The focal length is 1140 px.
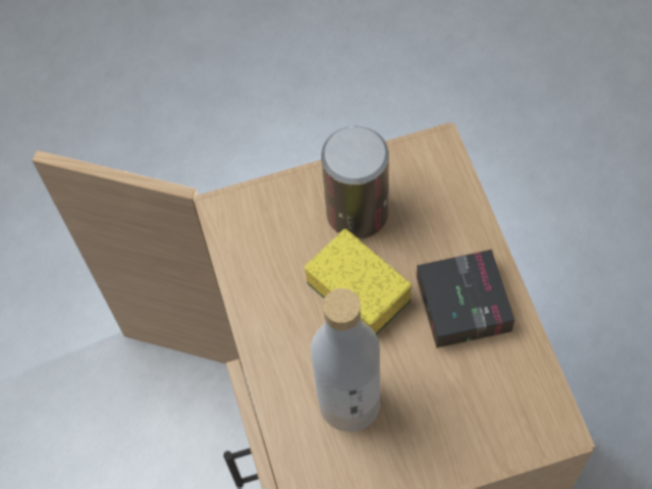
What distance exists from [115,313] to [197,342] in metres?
0.124

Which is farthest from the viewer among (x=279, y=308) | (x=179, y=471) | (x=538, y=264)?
(x=538, y=264)

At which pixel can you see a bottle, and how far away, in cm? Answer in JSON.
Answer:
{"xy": [346, 364], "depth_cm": 95.9}

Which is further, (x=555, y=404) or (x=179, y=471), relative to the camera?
(x=179, y=471)

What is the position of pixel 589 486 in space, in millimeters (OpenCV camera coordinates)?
(363, 333, 1576)

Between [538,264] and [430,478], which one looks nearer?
[430,478]

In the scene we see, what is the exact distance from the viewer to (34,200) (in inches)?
71.89

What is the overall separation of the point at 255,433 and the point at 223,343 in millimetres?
510

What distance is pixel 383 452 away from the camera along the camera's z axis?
1086mm

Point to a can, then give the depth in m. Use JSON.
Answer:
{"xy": [356, 180], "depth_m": 1.086}

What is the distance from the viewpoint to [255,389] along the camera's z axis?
1121 millimetres

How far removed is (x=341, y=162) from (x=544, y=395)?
0.299m

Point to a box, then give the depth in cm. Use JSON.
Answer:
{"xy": [465, 299], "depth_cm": 112.3}

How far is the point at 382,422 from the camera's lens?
1100 millimetres

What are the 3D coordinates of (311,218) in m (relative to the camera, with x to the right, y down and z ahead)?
(-0.016, -0.028, 1.206)

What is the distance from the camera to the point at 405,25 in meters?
1.951

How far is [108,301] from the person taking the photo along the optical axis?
158.7 centimetres

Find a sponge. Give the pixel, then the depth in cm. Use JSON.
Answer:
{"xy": [361, 277], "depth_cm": 112.8}

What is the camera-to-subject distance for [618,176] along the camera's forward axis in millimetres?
1797

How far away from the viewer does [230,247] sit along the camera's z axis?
119.5cm

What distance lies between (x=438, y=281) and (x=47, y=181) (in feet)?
1.547
